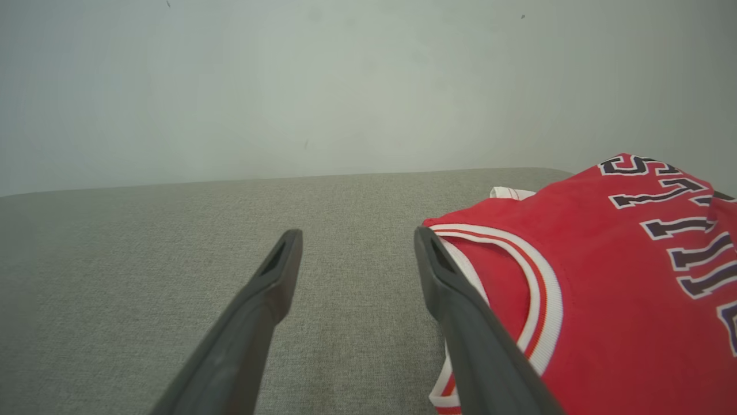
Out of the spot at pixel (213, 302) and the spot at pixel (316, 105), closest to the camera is the spot at pixel (213, 302).
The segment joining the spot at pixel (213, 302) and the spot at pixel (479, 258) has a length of 190 mm.
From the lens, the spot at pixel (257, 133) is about 505 mm away.
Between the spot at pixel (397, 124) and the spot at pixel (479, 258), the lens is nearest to the spot at pixel (479, 258).
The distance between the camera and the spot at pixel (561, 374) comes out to 126 mm.
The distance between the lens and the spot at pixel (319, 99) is 466 mm.
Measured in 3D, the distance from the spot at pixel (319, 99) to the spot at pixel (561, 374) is 472 mm.
